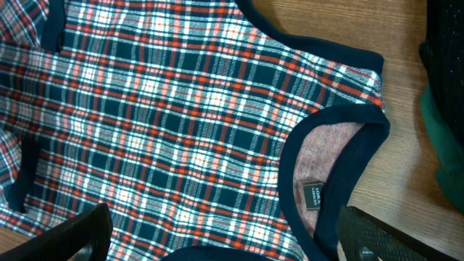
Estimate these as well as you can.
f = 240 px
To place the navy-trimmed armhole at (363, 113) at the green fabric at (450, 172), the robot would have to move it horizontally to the right in the image.
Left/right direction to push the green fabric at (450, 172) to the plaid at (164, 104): left.
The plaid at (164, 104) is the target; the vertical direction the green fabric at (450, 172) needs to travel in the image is up.
